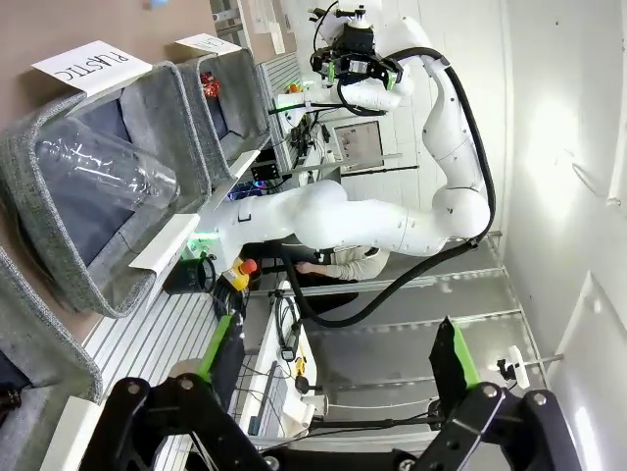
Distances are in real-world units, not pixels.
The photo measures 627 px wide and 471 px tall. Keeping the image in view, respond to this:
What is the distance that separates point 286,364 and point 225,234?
0.548 meters

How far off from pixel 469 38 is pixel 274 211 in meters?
2.321

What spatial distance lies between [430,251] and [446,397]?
71.8 centimetres

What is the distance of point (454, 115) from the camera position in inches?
25.85

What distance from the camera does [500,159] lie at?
8.530 feet

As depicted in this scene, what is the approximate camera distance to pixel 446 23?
2078 millimetres

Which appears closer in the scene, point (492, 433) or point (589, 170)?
point (492, 433)

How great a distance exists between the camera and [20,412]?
22.5cm

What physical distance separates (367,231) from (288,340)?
0.555 metres

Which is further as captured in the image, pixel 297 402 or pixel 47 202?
pixel 297 402

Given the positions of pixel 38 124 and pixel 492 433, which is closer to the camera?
pixel 492 433

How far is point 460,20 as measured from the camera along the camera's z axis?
6.700ft

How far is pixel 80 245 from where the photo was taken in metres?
0.357

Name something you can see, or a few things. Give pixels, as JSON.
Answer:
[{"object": "red can", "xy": [209, 89]}]

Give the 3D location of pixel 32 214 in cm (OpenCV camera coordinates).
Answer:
(-22.3, -2.3, 22.9)

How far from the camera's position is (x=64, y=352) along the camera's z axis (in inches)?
9.15

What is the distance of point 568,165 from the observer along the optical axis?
1.750m

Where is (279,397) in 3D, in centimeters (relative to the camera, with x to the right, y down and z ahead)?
(-8.3, 47.8, 103.1)
